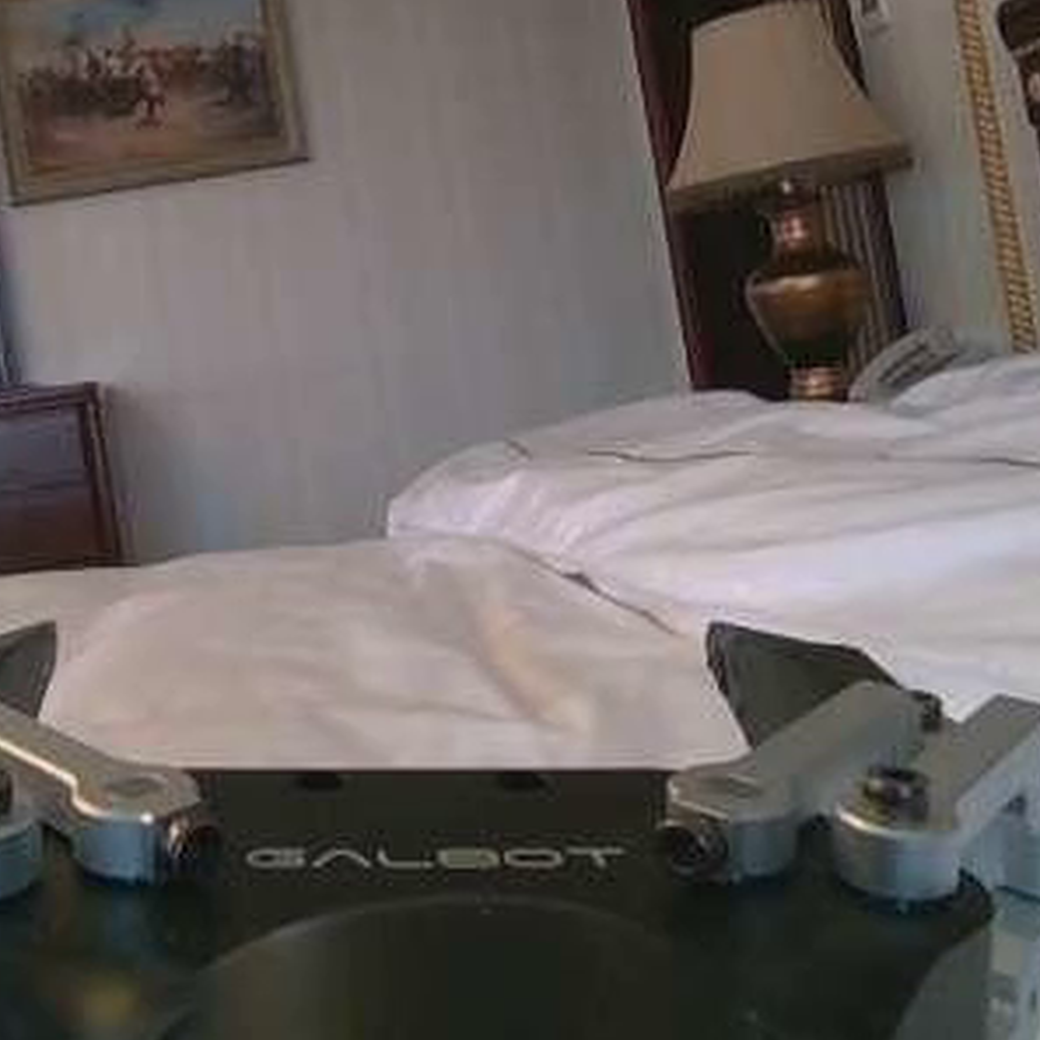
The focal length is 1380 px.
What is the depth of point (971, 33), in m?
2.196
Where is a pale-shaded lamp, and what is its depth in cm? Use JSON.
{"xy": [782, 124], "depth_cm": 232.8}
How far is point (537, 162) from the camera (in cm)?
373.8
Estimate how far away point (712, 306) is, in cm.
359.2
